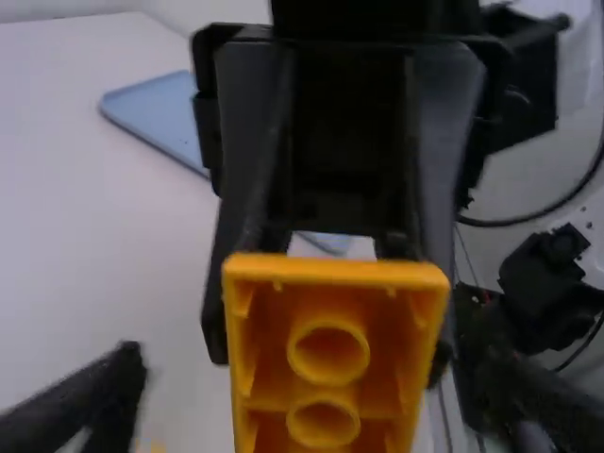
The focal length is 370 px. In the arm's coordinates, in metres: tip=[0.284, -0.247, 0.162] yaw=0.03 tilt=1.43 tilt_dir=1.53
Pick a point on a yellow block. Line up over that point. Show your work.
Yellow block: pixel (331, 355)
Spot straight below the gripper: (311, 363)
Offset right in the image ≈ -0.014 m (measured parallel to the ground, though from here the point appears right of the landing spot)
Offset up in the image ≈ -0.024 m (measured parallel to the ground, though from here the point appears above the landing spot)
Image right, in the arm's axes = (cos(yaw), sin(yaw)) = (cos(0.03), sin(0.03)) = (1.000, 0.030)
Image up, in the arm's axes = (-sin(yaw), cos(yaw)) = (-0.030, 1.000)
Move = offset right × image right + offset up × image up = -0.014 × (1.000, 0.030) + (-0.024) × (-0.030, 1.000) = (-0.013, -0.024) m
Target = tip + move = (0.284, -0.247) + (-0.013, -0.024) = (0.271, -0.271) m
Length of the move = √((-0.013)² + (-0.024)²) = 0.027 m
Lined up already (within 0.02 m)? 0.027 ≥ 0.02, so no
